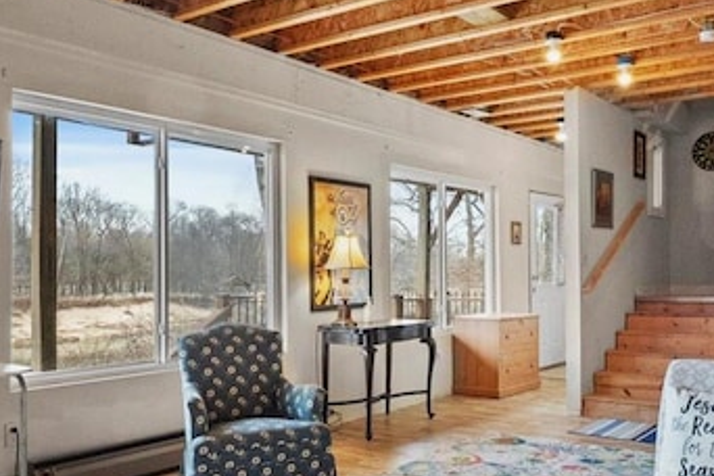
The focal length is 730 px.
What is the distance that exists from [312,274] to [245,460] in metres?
2.30

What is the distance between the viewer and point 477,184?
7576mm

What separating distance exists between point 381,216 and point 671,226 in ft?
13.1

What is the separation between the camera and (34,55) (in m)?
4.31

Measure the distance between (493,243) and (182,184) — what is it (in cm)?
369

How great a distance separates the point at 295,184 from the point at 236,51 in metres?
1.01

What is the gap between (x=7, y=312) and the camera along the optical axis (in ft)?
13.6

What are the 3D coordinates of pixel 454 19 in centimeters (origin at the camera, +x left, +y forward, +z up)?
(-68, 502, 149)

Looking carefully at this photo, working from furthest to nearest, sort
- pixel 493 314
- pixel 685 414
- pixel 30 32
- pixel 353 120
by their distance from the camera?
pixel 493 314 → pixel 353 120 → pixel 30 32 → pixel 685 414

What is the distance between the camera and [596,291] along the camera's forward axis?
6144 millimetres

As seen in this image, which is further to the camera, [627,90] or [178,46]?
[627,90]

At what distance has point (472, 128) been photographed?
24.6ft

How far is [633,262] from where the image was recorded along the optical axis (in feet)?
22.9

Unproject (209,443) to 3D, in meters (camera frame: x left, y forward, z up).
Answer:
(0.68, 3.53, -0.97)

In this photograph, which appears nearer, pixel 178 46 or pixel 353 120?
pixel 178 46

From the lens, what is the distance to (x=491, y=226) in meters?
7.70

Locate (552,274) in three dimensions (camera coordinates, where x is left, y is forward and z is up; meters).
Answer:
(-2.46, 8.87, -0.46)

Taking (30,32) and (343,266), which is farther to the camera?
(343,266)

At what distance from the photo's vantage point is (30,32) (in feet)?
14.0

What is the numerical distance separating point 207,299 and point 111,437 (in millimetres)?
1094

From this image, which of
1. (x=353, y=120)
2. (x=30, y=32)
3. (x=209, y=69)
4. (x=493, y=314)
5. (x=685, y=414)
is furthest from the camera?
(x=493, y=314)

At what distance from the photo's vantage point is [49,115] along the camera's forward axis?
4.49 metres

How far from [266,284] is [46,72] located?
199 centimetres
